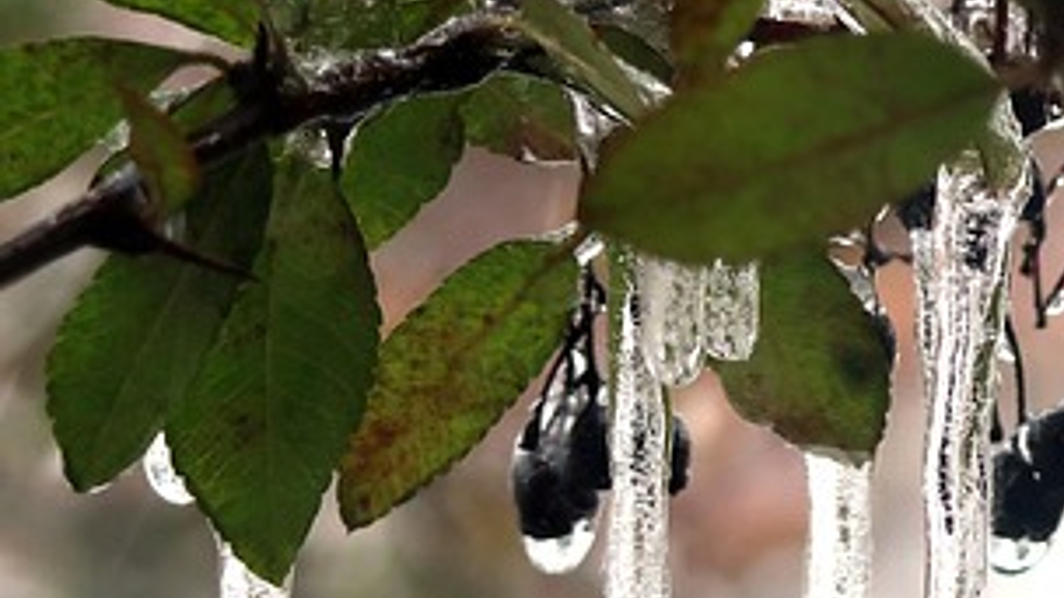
Find the distance between the green leaf seen at column 281, row 375 and the camera. -> 11.9 in
Find the distance between the ice coating on stem seen at column 957, row 403 and the camera. -> 13.5 in
How big is the green leaf seen at column 281, row 375 along its longest side? -> 1.2 in
Please give distance of the green leaf seen at column 281, row 375 from the ice coating on stem seen at column 957, row 403. -> 2.7 in
